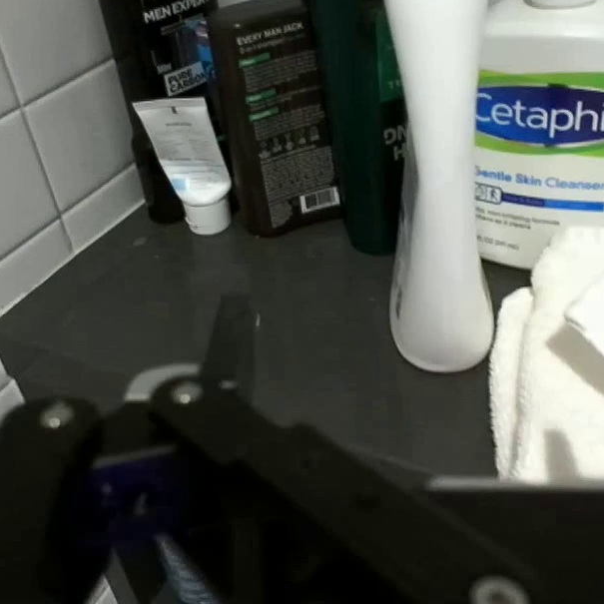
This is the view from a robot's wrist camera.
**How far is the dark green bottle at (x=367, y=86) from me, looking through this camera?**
Approximately 36.6 centimetres.

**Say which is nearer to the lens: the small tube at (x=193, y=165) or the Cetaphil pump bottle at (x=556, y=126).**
Pretty sure it's the Cetaphil pump bottle.

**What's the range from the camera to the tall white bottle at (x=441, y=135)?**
Roughly 27.6 centimetres from the viewpoint.

